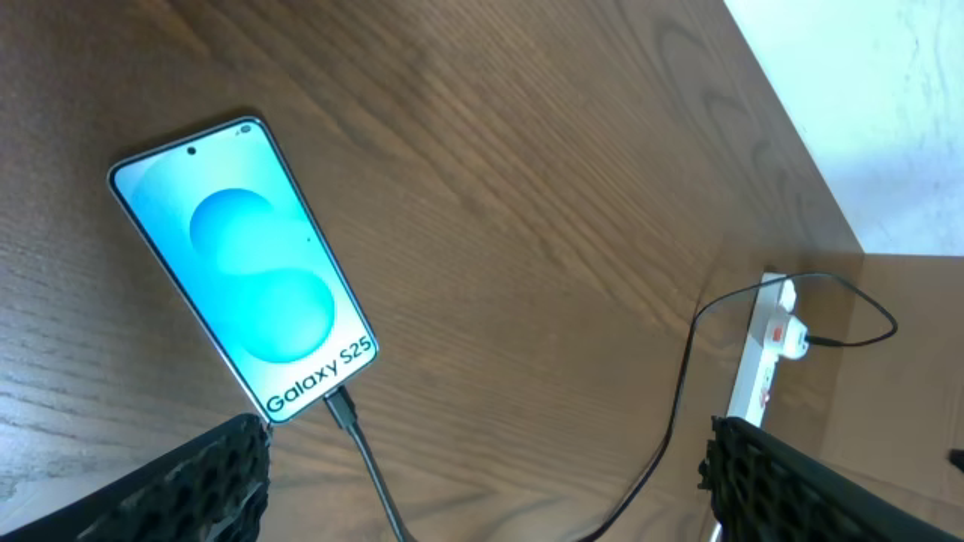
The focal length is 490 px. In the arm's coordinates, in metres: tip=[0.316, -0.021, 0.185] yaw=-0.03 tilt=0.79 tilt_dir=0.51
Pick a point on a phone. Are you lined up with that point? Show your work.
Phone: pixel (205, 190)
Going straight down, the gripper lands at: (232, 315)
Gap right in the image ≈ -0.010 m
Gap up in the image ≈ 0.060 m
Image right, in the arm's axes = (cos(yaw), sin(yaw)) = (cos(-0.03), sin(-0.03)) = (1.000, -0.030)
Image up, in the arm's axes = (-sin(yaw), cos(yaw)) = (0.030, 1.000)
Move = gap right × image right + gap up × image up = -0.010 × (1.000, -0.030) + 0.060 × (0.030, 1.000) = (-0.008, 0.060) m
New position = tip + move = (0.316, -0.021) + (-0.008, 0.060) = (0.308, 0.039) m
Length of the move = √((-0.008)² + 0.060²) = 0.061 m
Lined up (within 0.02 m)? 0.061 ≥ 0.02, so no
